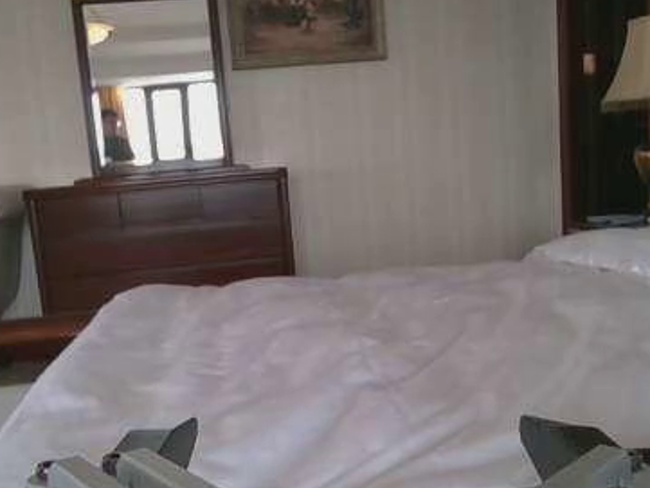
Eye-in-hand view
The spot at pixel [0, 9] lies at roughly 3.44 meters from the camera.
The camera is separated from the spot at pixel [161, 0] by 3.52 meters.
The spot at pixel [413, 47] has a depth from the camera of 3.78 meters.
